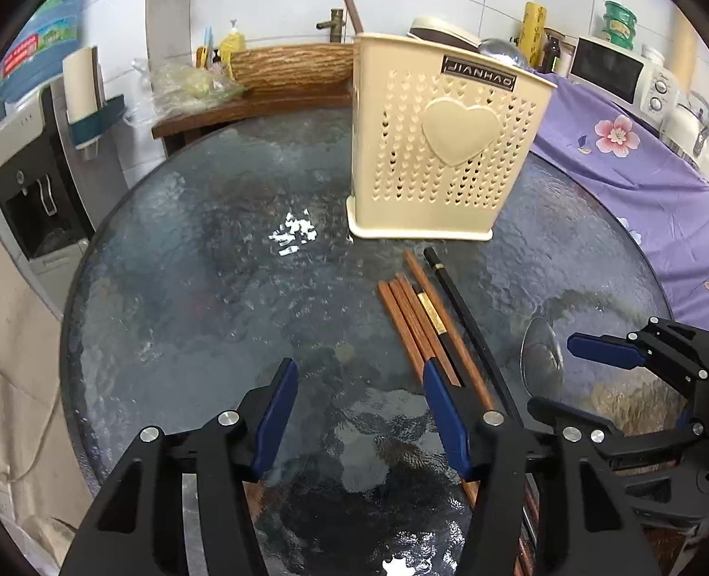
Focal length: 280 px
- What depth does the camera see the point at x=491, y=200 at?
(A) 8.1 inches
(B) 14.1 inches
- A
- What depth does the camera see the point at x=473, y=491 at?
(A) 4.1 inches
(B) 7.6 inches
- A
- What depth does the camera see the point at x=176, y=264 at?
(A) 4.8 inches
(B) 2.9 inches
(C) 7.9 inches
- C
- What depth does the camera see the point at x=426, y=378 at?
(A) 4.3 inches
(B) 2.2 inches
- A
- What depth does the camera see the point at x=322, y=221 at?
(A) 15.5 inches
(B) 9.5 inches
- B
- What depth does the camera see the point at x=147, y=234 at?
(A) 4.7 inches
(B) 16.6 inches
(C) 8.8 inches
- C
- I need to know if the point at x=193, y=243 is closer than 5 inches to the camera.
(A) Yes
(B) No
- B
